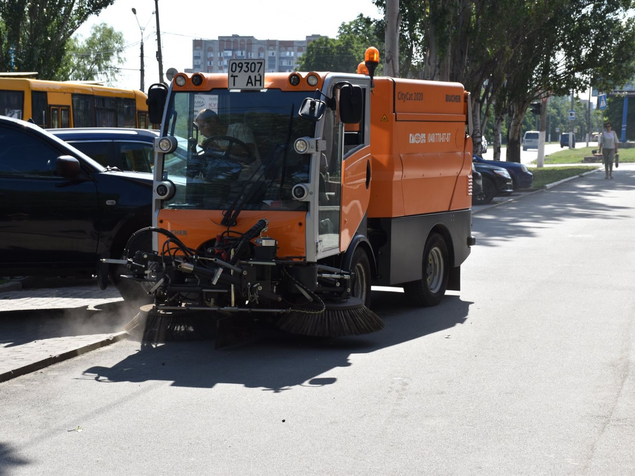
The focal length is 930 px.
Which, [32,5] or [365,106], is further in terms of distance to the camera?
[32,5]

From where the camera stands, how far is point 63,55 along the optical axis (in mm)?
37973

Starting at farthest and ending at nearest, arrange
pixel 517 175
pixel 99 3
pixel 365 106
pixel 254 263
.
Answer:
pixel 99 3 → pixel 517 175 → pixel 365 106 → pixel 254 263

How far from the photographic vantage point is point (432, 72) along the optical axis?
91.8 ft

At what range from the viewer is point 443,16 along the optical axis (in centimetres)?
2778

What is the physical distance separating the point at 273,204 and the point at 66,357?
2.17 meters

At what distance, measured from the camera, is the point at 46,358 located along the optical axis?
7498mm

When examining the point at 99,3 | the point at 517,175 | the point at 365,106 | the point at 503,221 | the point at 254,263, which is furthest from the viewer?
the point at 99,3

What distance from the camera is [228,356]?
25.7 feet

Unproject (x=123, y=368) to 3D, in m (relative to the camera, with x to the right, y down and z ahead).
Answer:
(-1.56, 1.05, 7.42)

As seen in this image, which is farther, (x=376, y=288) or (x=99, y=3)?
(x=99, y=3)

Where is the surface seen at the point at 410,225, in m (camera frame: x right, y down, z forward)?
(1.00, -0.13, 9.99)

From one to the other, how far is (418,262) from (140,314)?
129 inches

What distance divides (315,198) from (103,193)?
2693 millimetres

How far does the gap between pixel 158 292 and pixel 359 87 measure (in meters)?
2.50

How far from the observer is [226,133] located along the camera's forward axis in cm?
823

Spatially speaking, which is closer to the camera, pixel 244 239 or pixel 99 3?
pixel 244 239

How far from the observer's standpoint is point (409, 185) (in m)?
9.90

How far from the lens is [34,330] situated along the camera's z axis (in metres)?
8.87

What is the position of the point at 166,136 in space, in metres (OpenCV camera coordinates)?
(-1.36, -0.92, 8.35)

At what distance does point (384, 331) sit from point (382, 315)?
93 cm

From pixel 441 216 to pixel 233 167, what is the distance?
3.47 meters

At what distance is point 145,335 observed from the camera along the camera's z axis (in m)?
8.40
